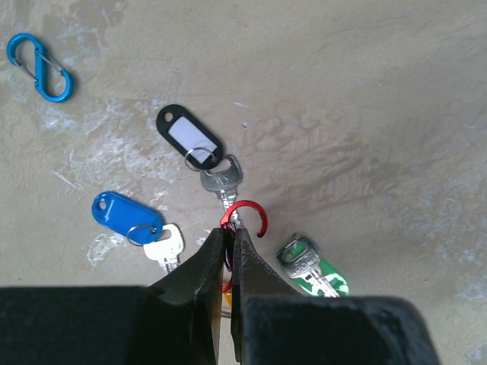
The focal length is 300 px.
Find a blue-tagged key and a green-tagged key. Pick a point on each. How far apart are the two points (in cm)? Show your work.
Blue-tagged key: pixel (116, 212), depth: about 18.5 cm
Green-tagged key: pixel (300, 258), depth: about 17.6 cm
Difference in the image plane: about 11.7 cm
Depth difference = 18.5 - 17.6 = 0.9 cm
Straight-line distance = sqrt(difference in the image plane^2 + depth difference^2) = sqrt(11.7^2 + 0.9^2) = 11.7 cm
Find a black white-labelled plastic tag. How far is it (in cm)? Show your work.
Location: (181, 129)
Edges: (161, 109), (218, 164)
Apparent size = sqrt((218 - 161)^2 + (164 - 109)^2) = 79 px
Real size: about 4.8 cm
Distance = focal length * real size / apparent size = 300 * 4.8 / 79 = 18.2 cm
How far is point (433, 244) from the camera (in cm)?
17.0
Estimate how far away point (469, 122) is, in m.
0.166
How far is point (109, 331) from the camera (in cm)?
3.0
